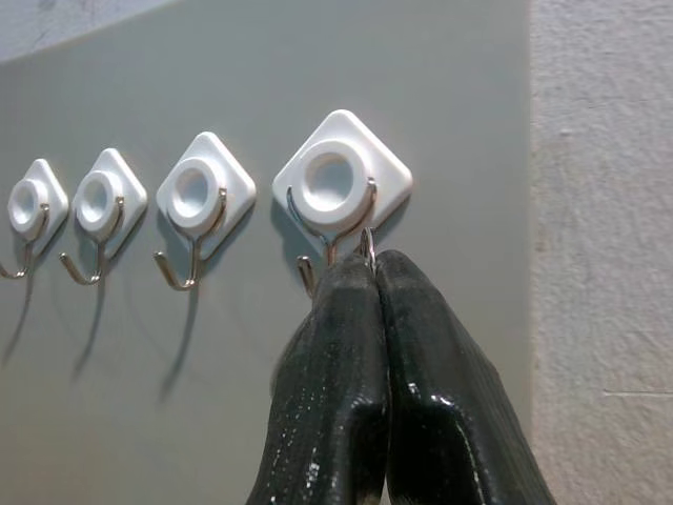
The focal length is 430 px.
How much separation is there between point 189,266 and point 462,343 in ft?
0.466

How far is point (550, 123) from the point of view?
0.423 ft

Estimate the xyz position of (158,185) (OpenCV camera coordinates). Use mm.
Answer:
(-83, -29, 196)

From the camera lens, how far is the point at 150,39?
203 mm

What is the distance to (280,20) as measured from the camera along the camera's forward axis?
16.7 cm

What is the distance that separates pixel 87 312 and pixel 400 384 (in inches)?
7.44

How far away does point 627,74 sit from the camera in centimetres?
12.4

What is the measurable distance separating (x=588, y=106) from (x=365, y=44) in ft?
0.247

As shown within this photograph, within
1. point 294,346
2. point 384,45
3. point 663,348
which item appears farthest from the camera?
point 384,45

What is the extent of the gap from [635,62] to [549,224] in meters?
0.053

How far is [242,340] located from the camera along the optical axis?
0.544 feet

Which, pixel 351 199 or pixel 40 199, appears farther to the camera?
pixel 40 199

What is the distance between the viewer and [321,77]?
0.157 m

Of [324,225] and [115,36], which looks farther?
[115,36]

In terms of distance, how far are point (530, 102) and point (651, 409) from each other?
0.309 ft

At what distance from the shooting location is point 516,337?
0.128 metres

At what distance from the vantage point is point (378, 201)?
0.143 m

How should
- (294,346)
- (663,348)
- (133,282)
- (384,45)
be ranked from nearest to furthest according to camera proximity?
(294,346) < (663,348) < (384,45) < (133,282)

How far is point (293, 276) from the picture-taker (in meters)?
0.159

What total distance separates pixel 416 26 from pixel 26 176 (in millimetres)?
207

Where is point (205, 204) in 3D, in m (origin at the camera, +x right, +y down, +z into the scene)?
(-0.053, -0.018, 0.172)

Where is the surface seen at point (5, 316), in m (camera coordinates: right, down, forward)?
(-0.183, 0.038, 0.234)

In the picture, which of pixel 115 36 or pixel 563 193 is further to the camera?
pixel 115 36
